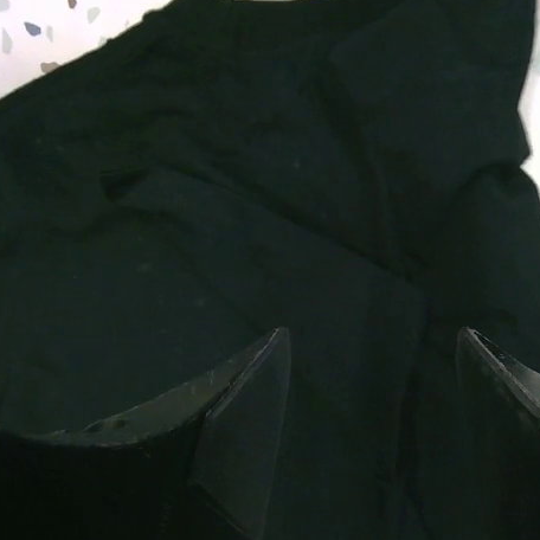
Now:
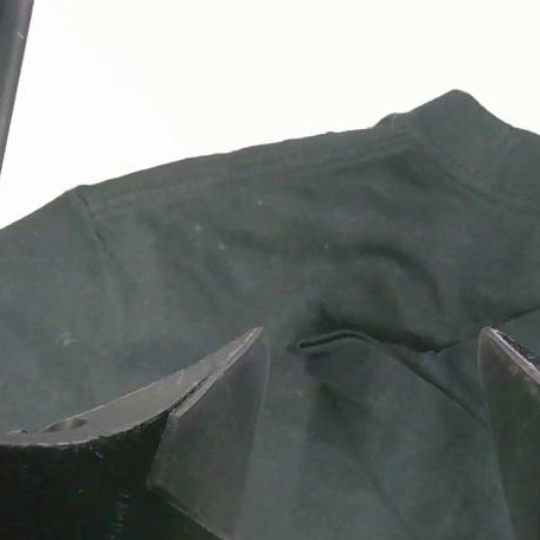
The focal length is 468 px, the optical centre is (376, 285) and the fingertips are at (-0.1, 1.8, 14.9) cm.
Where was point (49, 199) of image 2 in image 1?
out of view
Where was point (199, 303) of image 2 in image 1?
[47, 190]
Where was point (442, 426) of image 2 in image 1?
[226, 211]
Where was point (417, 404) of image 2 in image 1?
[204, 201]
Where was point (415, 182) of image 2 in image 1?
[177, 59]
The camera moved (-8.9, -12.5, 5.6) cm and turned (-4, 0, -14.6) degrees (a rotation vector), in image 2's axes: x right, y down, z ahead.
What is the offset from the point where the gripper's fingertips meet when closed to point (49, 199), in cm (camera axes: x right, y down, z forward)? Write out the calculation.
Match in image 1: out of view, so can't triangulate
Depth by eye ≈ 20.8 cm
Right of the camera ≈ -14.8 cm
Down from the camera ≈ -3.9 cm
From the fingertips = (right, down, depth) - fingertips = (-14.8, -3.9, 20.8) - (-0.1, 1.8, 14.9) = (-14.7, -5.7, 5.9) cm
Would closing now pinch that exact spot? no
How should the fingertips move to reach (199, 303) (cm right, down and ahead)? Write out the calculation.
Match in image 1: (47, 190)
Lens distortion: small
With the camera's turn undone = (47, 190) rotated by (4, 0, 14.6) degrees = (79, 73)
Disparity in y = 73 - 303 = -230 px
Pixels from centre = 73 - 285 = -212 px
Depth = (focal length × move down - pixels from centre × move ahead) / disparity = (468 × (-12.5) - (-212) × 5.6) / (-230) = (-5850 - (-1187.2)) / (-230) = -4662.8 / (-230) = 20.3 cm
Right of the camera = (x - centre x) × depth / focal length = (199 - 376) × 20.3 / 468 = -7.7 cm
Down from the camera = (y - centre y) × depth / focal length = (303 - 285) × 20.3 / 468 = 0.8 cm
From the fingertips = (right, down, depth) - fingertips = (-7.7, 0.8, 20.3) - (-0.1, 1.8, 14.9) = (-7.6, -1.0, 5.4) cm
Would closing now pinch that exact spot? no
